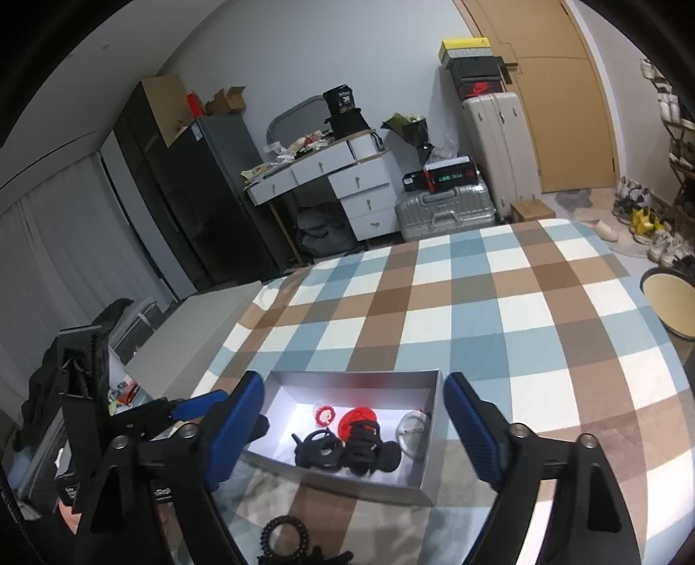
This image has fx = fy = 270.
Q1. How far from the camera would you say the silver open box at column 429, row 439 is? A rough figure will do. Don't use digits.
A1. fifteen centimetres

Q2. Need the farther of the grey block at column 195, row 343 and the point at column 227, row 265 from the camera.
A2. the point at column 227, row 265

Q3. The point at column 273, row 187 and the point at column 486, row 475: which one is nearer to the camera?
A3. the point at column 486, row 475

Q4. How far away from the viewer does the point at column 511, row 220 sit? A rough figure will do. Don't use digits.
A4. one hundred twenty centimetres

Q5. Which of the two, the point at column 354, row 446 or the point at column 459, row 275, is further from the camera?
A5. the point at column 459, row 275

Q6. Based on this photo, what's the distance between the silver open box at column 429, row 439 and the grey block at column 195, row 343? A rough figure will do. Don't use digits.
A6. forty-eight centimetres

